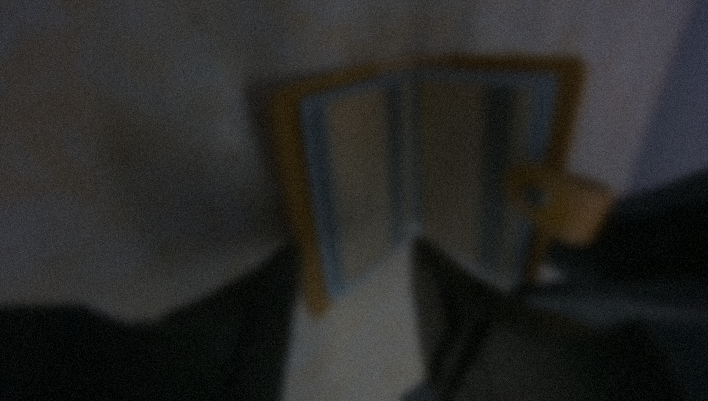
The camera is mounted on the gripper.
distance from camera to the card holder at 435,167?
17.2cm.
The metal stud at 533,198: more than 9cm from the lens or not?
Yes.
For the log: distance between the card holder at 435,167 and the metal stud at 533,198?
5.3cm.
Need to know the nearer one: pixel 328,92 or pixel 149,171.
Pixel 149,171.
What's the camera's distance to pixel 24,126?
8.9cm.
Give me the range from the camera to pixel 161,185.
11.5cm.
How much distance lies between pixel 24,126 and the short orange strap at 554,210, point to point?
15.6cm.
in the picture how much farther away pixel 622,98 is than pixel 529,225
29.1cm.
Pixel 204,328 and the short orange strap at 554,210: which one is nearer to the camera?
Pixel 204,328.
